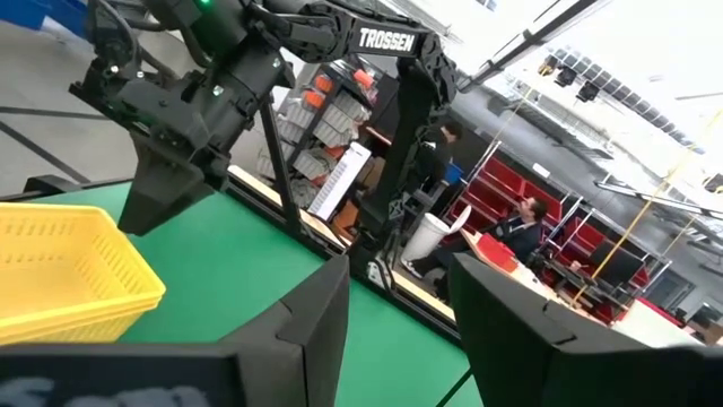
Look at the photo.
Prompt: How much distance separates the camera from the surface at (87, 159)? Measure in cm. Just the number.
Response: 211.9

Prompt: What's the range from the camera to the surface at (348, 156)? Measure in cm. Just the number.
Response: 239.7

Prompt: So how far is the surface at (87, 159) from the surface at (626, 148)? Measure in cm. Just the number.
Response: 485.4

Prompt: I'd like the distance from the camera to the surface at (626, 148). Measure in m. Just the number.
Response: 3.935

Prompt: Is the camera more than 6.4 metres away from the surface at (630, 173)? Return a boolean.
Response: False

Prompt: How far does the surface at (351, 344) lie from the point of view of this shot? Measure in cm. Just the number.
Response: 50.0

